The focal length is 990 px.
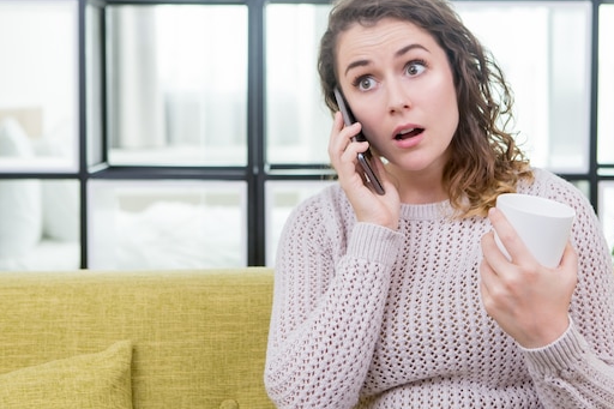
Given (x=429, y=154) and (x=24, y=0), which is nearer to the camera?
(x=429, y=154)

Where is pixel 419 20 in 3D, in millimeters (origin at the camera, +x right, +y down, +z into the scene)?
(176, -288, 1545)

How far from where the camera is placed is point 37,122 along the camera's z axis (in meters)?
2.35

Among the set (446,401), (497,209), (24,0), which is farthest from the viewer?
(24,0)

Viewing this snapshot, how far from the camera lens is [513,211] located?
118cm

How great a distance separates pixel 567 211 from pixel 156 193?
1.38 meters

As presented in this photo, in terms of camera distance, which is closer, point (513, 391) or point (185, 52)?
point (513, 391)

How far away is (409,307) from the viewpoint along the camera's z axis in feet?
5.03

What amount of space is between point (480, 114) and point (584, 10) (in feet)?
2.21

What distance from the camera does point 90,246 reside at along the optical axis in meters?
2.19

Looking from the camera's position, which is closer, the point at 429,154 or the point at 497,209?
the point at 497,209

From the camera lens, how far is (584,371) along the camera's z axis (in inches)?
53.2

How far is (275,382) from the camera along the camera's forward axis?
1486 millimetres

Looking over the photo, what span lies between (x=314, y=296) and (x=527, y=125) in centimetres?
97

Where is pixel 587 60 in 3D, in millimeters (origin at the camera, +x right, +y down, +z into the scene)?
(616, -317, 2164)

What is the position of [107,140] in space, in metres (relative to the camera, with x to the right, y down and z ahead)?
(-0.48, -0.15, 2.36)

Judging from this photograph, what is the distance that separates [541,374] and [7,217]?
143 cm

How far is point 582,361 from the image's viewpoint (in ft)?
4.41

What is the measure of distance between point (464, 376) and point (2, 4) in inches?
52.3

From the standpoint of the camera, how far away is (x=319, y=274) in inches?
62.0

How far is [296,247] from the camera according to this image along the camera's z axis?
5.25 ft

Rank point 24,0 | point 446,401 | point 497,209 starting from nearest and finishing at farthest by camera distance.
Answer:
point 497,209 < point 446,401 < point 24,0

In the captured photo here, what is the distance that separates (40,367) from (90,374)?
0.10m
